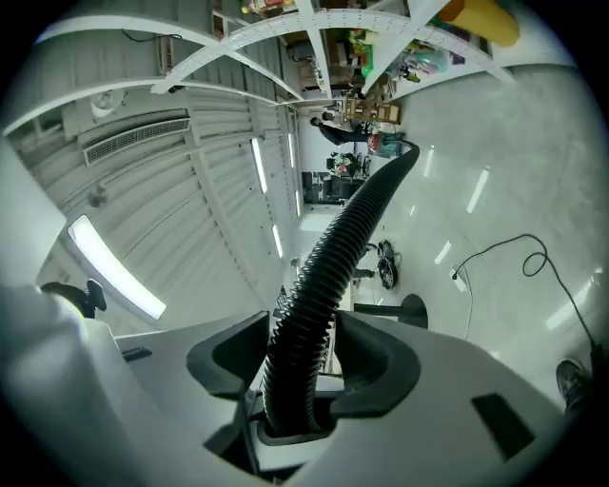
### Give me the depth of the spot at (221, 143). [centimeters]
209

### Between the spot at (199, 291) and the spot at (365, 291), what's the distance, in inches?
133

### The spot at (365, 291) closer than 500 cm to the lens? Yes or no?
yes

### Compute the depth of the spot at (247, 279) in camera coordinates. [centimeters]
348

